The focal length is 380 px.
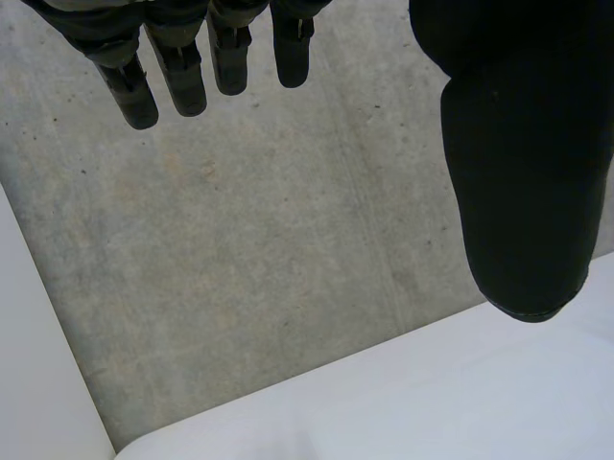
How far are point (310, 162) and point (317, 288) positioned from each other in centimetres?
23.3

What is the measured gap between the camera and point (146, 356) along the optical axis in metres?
0.667

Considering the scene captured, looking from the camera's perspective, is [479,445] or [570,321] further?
[570,321]

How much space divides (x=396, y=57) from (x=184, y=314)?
605 millimetres

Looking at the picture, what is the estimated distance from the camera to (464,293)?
0.744 meters

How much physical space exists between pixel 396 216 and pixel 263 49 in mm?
384

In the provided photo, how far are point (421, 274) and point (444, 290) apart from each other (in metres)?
0.059

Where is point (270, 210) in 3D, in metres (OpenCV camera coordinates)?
(-0.068, -0.041, 0.678)

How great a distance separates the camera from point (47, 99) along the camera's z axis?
61.3 cm

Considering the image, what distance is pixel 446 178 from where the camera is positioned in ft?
2.367

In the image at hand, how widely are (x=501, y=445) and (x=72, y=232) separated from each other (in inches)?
27.13

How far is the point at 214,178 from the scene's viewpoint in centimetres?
65.9

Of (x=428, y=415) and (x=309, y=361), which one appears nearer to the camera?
(x=428, y=415)

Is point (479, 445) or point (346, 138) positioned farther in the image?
point (346, 138)

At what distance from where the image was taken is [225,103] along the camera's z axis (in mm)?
652

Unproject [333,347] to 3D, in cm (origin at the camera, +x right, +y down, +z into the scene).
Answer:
(4.8, 21.7, 71.4)

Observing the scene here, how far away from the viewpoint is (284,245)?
686 mm

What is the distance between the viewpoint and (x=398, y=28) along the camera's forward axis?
26.92 inches

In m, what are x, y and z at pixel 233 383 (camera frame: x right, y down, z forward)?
(-0.137, 0.279, 0.693)

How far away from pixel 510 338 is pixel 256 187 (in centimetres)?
48.8

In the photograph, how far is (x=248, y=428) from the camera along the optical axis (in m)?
0.583
